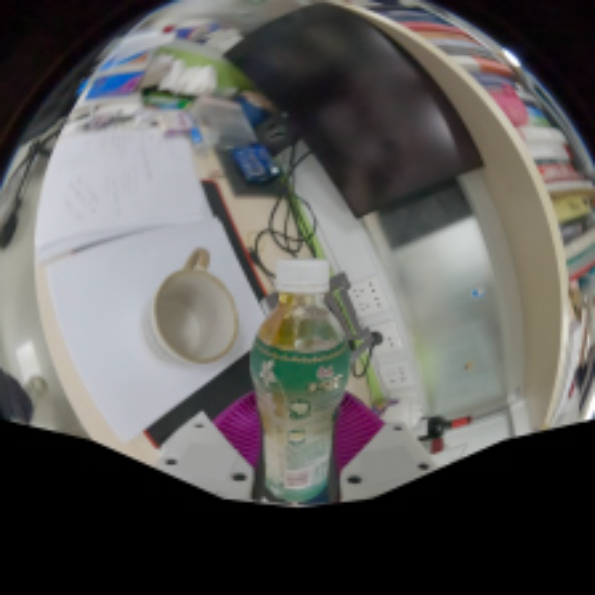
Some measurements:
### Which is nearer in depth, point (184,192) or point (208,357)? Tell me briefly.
Point (208,357), by the look of it.

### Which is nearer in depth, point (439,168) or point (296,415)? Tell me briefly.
Point (296,415), by the look of it.

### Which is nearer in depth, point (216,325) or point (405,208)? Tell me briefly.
Point (216,325), by the look of it.

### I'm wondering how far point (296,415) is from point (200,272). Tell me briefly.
approx 15.5 cm

